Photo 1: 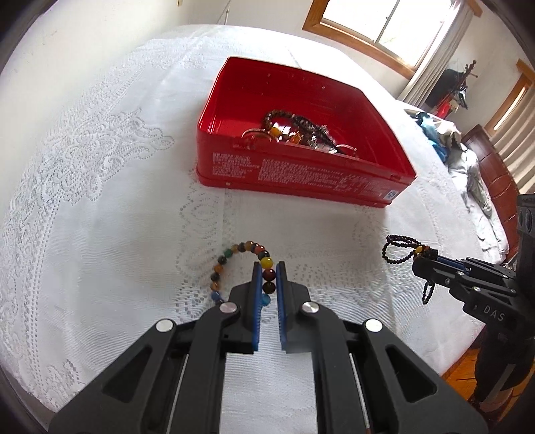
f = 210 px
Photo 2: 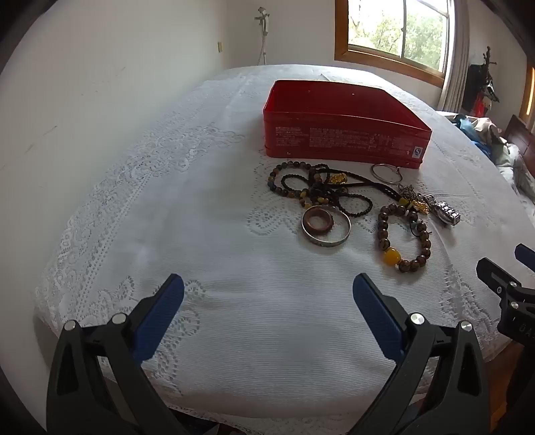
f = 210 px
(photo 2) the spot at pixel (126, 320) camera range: 6 cm.
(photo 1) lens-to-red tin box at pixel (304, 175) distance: 19 cm.
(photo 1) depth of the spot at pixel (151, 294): 14 cm.
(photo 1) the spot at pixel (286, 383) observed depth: 13 cm.
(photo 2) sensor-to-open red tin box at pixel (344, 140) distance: 24 cm.
